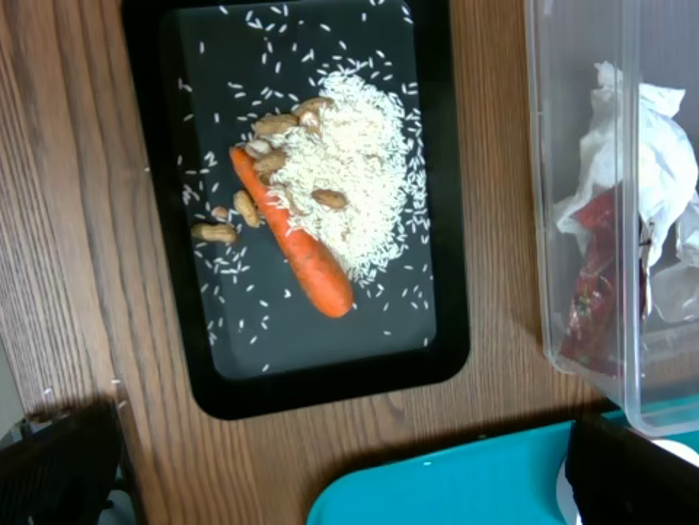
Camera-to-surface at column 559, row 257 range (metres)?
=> 0.350 m
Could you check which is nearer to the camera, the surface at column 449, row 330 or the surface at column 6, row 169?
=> The surface at column 6, row 169
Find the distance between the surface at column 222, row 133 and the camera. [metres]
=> 0.303 m
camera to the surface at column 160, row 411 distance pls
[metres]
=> 0.333 m
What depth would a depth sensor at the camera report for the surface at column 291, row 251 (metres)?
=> 0.305 m
